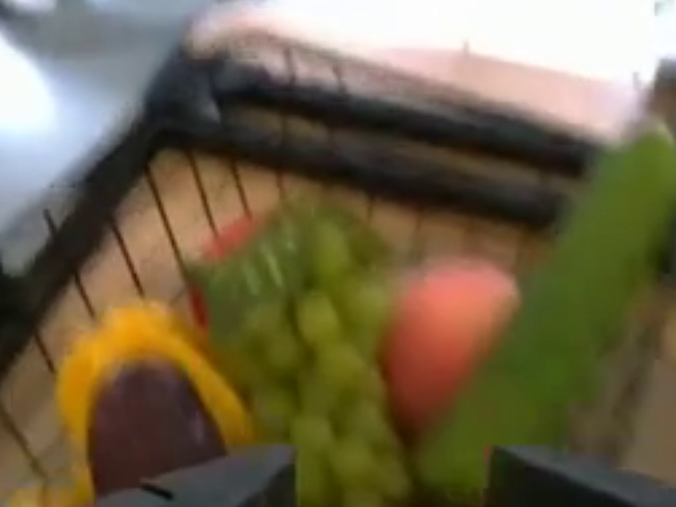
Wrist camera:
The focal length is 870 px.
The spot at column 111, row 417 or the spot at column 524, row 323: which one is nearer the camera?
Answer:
the spot at column 111, row 417
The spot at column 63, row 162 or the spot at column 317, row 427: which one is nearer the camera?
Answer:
the spot at column 317, row 427
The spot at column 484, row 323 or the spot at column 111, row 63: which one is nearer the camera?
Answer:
the spot at column 484, row 323
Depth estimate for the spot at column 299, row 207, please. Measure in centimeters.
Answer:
Close to 34.8 centimeters.
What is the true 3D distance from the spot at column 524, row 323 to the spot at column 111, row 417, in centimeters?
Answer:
Roughly 15.8 centimeters.
